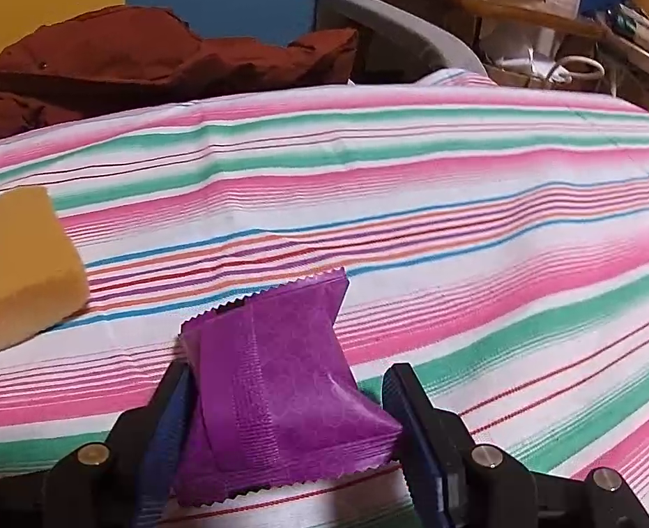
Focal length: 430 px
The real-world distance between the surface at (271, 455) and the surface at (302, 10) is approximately 865 millimetres.
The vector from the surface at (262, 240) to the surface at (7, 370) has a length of 118 millimetres.
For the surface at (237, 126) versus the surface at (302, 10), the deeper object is the surface at (302, 10).
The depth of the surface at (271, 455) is 89 millimetres.
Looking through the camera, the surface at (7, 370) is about 123 millimetres away.
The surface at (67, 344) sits 136 millimetres from the camera.
